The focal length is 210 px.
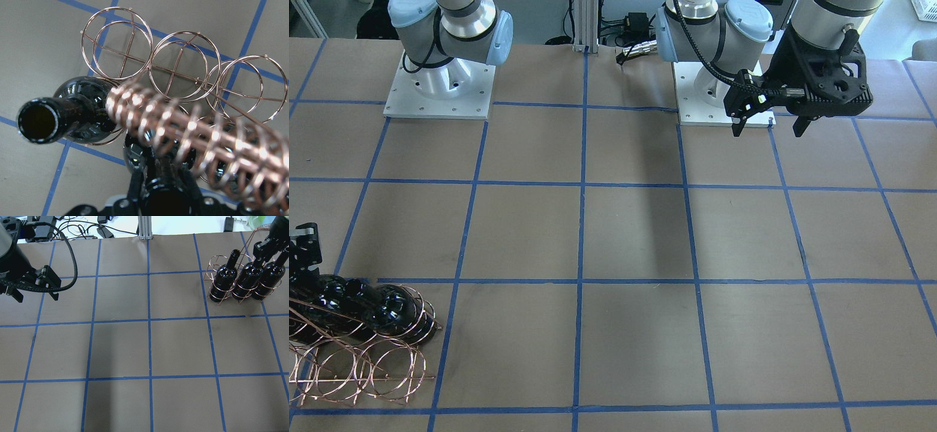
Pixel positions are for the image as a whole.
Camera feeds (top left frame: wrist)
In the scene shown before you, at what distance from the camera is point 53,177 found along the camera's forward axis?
1.296 feet

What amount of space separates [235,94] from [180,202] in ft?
0.99

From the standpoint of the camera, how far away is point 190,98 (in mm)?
371

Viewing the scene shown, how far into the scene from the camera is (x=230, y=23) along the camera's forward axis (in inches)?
13.95

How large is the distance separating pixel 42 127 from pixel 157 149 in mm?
91

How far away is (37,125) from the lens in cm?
12.0

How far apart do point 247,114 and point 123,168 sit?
0.24m

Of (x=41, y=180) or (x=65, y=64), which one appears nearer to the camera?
(x=65, y=64)

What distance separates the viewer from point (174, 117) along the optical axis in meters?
0.15

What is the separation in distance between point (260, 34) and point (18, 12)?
1.378ft

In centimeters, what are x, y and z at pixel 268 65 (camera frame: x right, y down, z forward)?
(21.0, -7.2, 36.1)

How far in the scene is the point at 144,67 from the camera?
33.9 cm

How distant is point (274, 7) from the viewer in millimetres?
351

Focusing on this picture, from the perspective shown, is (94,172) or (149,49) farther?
(94,172)

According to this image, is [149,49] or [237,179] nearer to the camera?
[237,179]

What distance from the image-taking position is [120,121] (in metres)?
0.16

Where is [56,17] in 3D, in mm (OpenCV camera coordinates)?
(-158, -155, 360)

